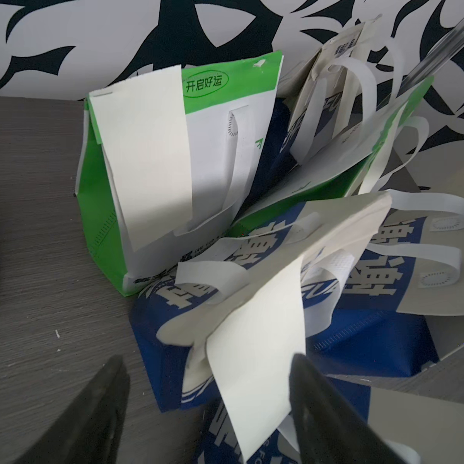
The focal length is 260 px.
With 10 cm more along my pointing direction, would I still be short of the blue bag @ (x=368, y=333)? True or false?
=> true
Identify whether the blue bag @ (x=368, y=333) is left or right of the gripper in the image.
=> right
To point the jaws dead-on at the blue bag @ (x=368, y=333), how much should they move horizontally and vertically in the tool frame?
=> right by 19.6 cm; down by 16.1 cm
